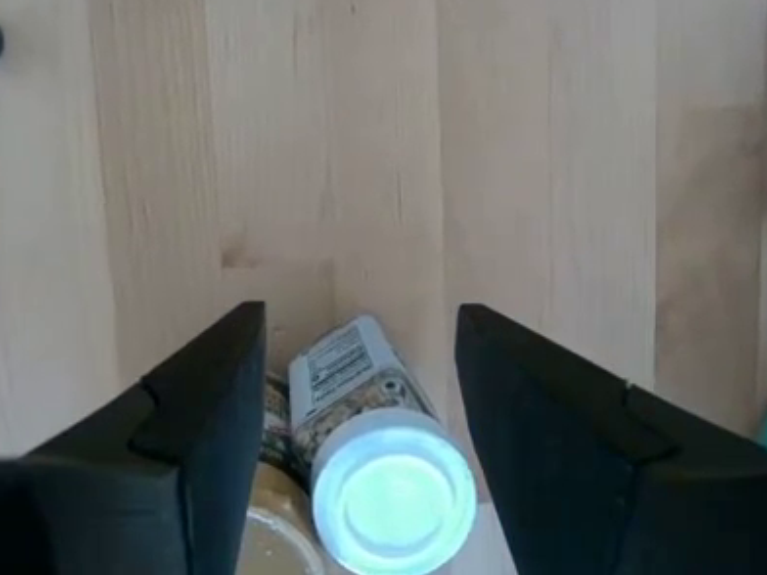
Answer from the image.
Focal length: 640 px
Operator: To get my fingers lined up with the white-lidded jar at <392, 472>, which way and how far do I move sideways?
Robot: right 1.2 cm
Operator: In the wrist camera's image, what's the vertical gap between the white-lidded jar at <392, 472> and the gripper's pointing direction?
1) down 6.6 cm 2) up 6.6 cm
Robot: 1)
Operator: Compute the distance along the gripper's forward axis from the finger tips to the white-lidded jar at <392, 472>.
1) 1.9 cm 2) 3.9 cm
Robot: 2)
